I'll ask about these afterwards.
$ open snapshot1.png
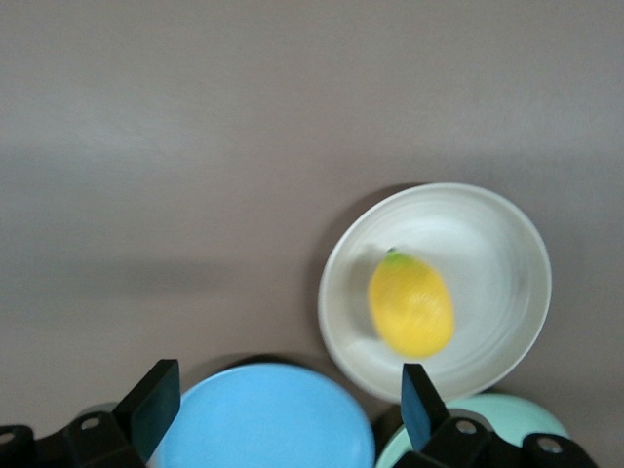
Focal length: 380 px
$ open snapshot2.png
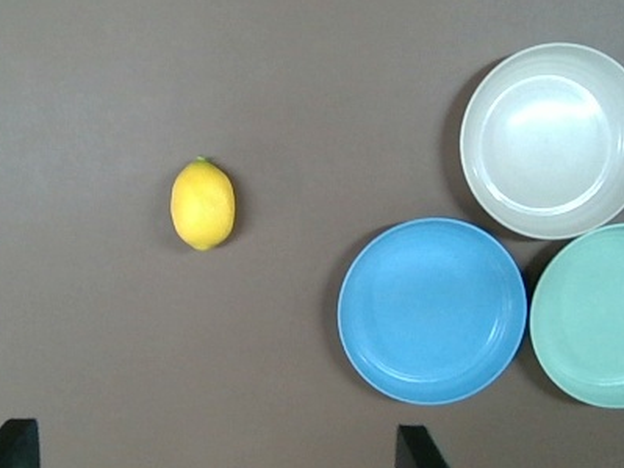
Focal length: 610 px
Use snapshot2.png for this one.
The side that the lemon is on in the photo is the left.
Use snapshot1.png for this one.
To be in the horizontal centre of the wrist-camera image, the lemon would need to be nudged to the left.
